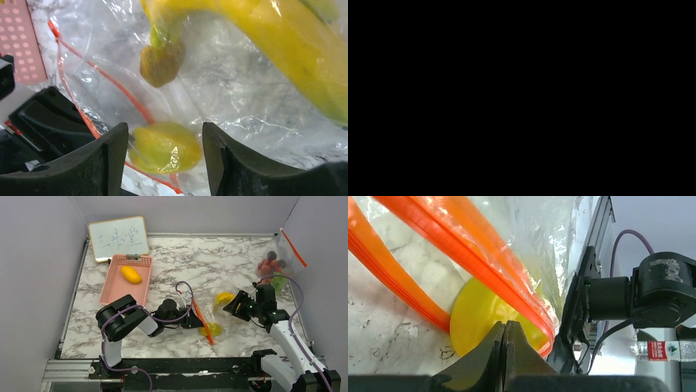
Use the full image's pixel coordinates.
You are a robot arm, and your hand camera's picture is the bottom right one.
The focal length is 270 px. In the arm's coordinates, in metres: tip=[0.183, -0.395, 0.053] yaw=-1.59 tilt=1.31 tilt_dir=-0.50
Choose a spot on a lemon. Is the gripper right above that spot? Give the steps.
Lemon: at (476, 325)
Spot straight below the gripper: (472, 328)
Error right in the image ≈ -0.002 m
Error up in the image ≈ 0.002 m
Image right, in the arm's axes = (cos(yaw), sin(yaw)) = (cos(-1.59), sin(-1.59)) = (-0.019, -1.000)
Image up, in the arm's axes = (-sin(yaw), cos(yaw)) = (1.000, -0.019)
Move = error right · image right + error up · image up = -0.002 · (-0.019, -1.000) + 0.002 · (1.000, -0.019) = (0.002, 0.002) m
Target = tip + move = (0.183, -0.395) + (0.002, 0.002) = (0.185, -0.393) m
Distance to move = √(0.002² + 0.002²) = 0.003 m
Lined up (within 0.02 m)? 0.003 < 0.02, so yes
